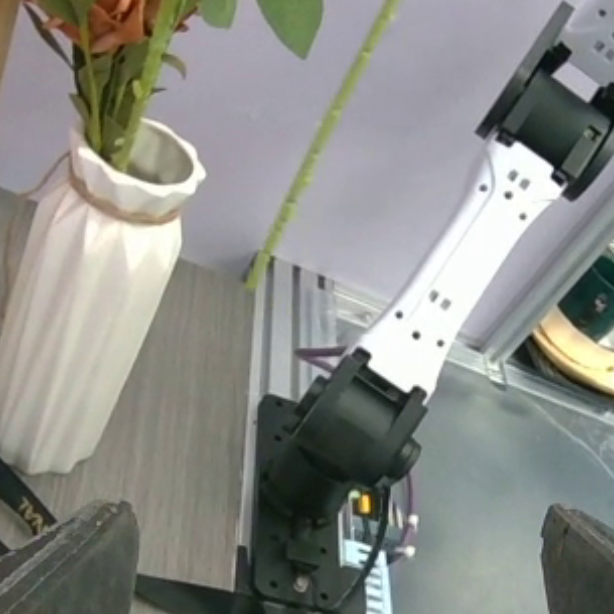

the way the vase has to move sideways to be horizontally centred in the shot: right.
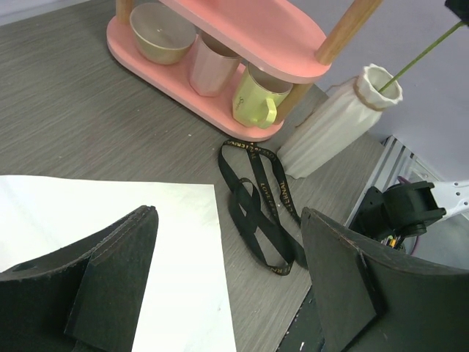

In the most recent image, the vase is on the right.
